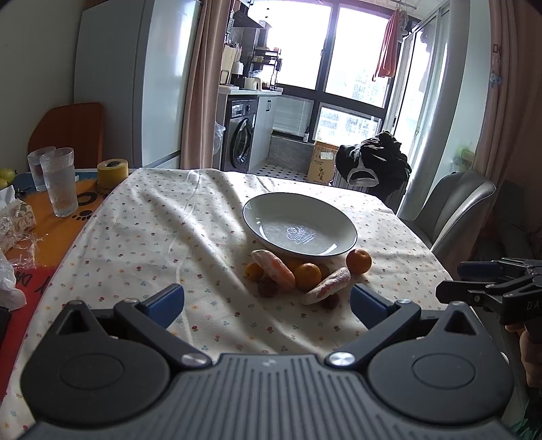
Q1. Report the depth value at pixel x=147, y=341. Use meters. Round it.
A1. 0.07 meters

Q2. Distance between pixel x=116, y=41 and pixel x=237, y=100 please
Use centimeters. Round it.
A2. 108 centimeters

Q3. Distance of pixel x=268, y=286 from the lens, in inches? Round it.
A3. 13 inches

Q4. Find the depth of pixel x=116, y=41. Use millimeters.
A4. 724 millimeters

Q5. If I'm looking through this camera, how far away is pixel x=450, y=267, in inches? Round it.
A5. 42 inches

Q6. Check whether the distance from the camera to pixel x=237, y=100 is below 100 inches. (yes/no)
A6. yes

